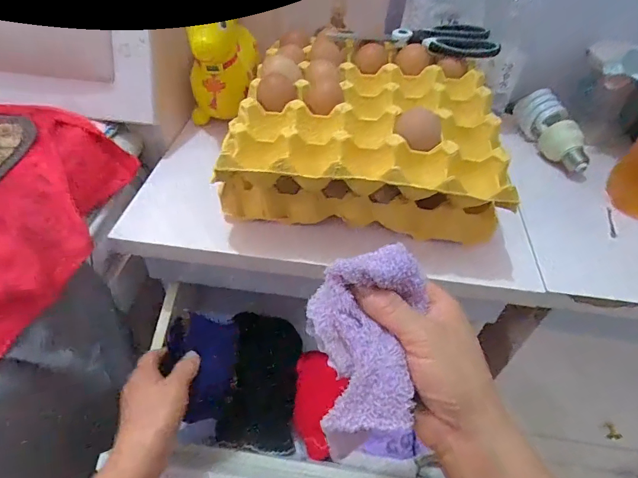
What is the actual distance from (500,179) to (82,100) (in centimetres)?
84.2

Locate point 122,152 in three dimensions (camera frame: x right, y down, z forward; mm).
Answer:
(-232, -103, 478)

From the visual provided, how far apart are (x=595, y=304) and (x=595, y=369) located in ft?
0.976

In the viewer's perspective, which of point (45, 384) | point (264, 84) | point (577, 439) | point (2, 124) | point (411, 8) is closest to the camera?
point (45, 384)

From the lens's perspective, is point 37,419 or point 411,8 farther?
point 411,8

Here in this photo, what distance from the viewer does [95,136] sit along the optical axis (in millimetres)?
461

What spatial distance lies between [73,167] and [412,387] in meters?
0.409

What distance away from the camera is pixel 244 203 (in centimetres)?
44.0

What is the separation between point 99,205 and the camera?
0.452 meters

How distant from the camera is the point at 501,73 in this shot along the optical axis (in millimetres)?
546

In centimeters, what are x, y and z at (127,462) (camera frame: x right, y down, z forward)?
(-14.4, 16.8, 30.2)

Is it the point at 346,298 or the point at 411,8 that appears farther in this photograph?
the point at 411,8

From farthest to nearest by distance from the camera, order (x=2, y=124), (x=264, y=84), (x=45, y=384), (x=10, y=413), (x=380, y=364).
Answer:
(x=2, y=124), (x=264, y=84), (x=45, y=384), (x=10, y=413), (x=380, y=364)

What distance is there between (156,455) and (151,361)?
106 millimetres

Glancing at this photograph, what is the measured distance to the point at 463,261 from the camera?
0.436 metres

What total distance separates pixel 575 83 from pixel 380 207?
40.3 cm

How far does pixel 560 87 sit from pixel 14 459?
2.607ft

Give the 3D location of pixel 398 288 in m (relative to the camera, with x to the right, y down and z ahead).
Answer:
(0.049, 0.031, 0.249)

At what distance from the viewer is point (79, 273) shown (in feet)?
1.361

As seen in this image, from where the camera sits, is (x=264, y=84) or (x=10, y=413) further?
(x=264, y=84)

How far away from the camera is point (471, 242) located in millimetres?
430

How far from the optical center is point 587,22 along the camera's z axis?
0.550 m

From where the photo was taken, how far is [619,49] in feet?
1.680
